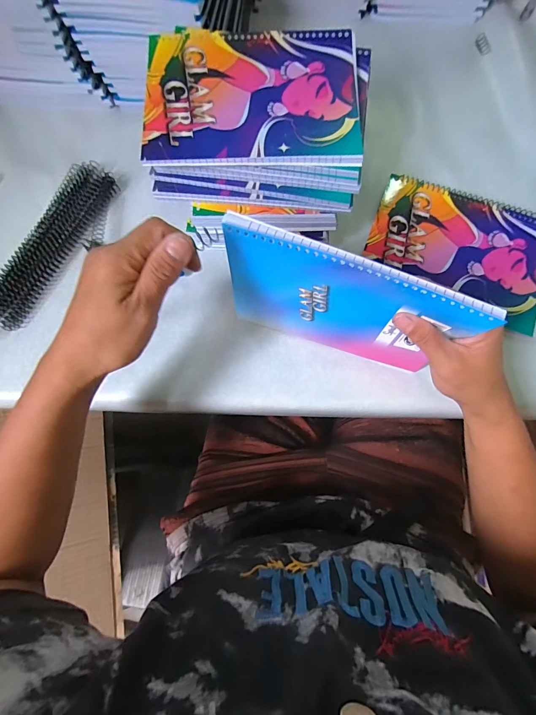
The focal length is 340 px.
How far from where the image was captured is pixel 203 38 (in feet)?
1.07

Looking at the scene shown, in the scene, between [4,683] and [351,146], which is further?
[351,146]

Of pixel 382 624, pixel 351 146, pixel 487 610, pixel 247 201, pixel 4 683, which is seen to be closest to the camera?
pixel 4 683

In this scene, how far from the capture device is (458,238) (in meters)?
0.38

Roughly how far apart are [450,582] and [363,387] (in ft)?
0.56

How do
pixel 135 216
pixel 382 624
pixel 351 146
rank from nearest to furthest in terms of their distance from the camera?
pixel 382 624 → pixel 351 146 → pixel 135 216

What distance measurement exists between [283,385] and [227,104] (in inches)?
10.72

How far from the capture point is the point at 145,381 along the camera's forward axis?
356 millimetres

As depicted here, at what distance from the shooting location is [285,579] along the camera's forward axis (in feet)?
0.81

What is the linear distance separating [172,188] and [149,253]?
6.06 inches

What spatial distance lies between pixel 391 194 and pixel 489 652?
415 millimetres

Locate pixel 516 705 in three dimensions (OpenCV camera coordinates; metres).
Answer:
(0.126, 0.176, 0.170)

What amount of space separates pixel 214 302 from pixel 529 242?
0.36 metres

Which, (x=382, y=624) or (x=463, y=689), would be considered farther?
(x=382, y=624)

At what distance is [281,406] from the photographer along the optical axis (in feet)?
1.15

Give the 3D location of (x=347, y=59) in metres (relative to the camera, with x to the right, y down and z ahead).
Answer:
(0.077, -0.287, 0.324)

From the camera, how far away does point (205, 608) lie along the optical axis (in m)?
0.22

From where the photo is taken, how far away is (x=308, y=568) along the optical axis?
0.26 metres

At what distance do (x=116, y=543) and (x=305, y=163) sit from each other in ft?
1.90

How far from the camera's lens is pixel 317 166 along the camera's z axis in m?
0.30

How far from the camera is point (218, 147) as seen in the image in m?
0.30

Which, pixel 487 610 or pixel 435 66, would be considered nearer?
pixel 487 610

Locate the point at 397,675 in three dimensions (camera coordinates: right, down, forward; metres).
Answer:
(0.073, 0.179, 0.189)
